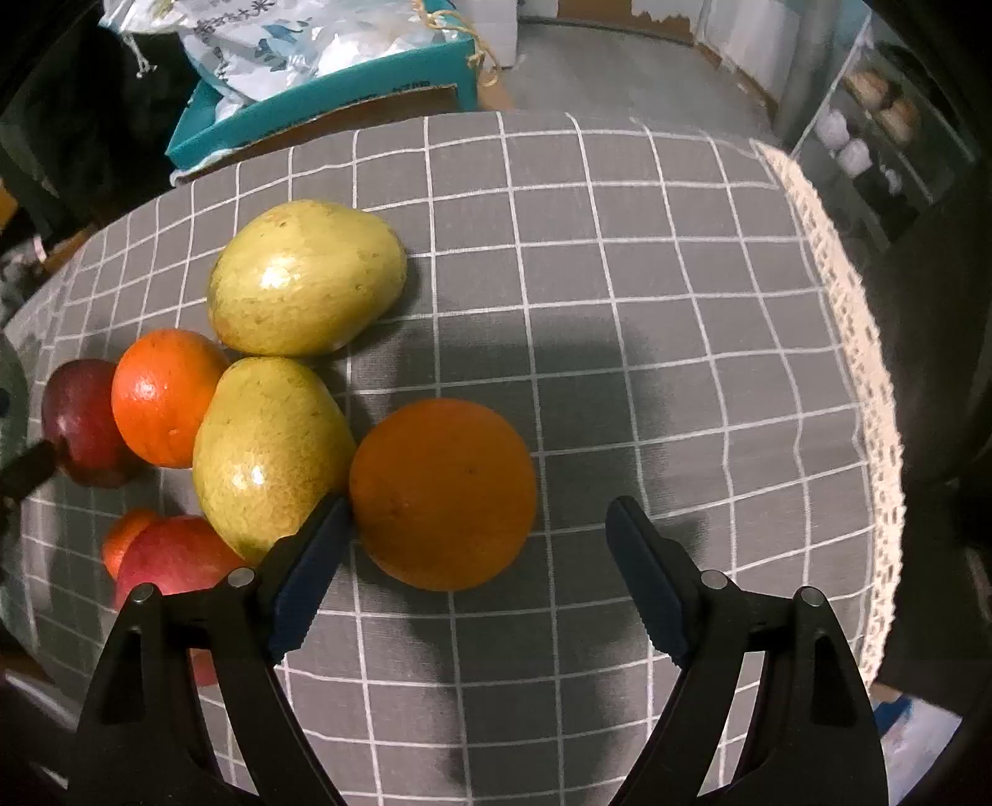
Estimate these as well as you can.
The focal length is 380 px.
| the large round orange at column 442, row 488 width | 2.1 in |
| straight-line distance the large round orange at column 442, row 488 to the white grid at column 576, row 129 | 7.5 in |
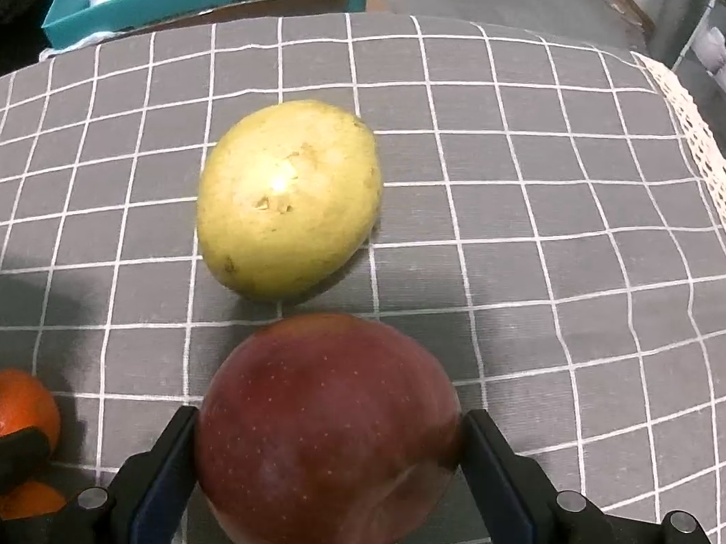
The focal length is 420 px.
| the yellow fruit at column 290, row 184 width | 2.6 in |
| straight-line distance the small orange at column 8, row 400 to the yellow fruit at column 290, row 184 | 5.3 in |
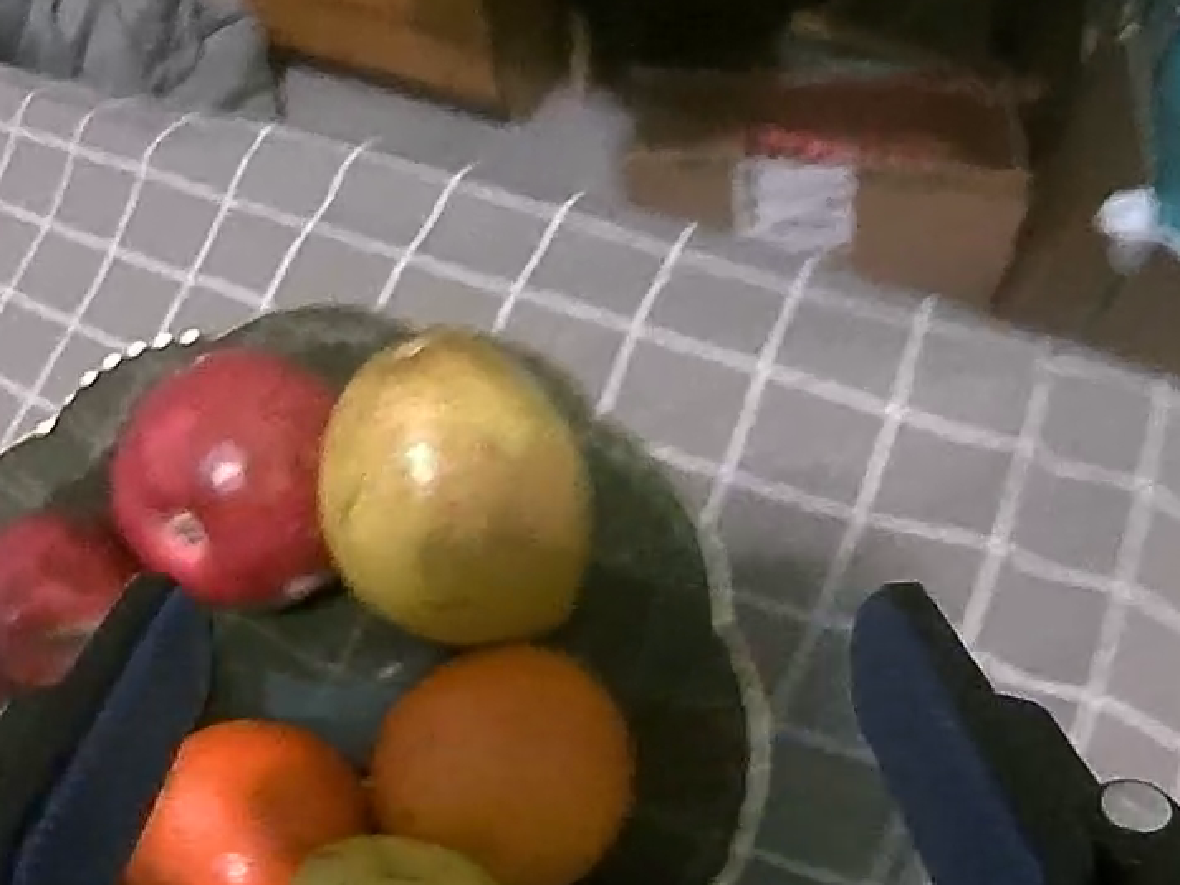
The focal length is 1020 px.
| the big yellow pear at column 450, row 467 width | 2.4 in |
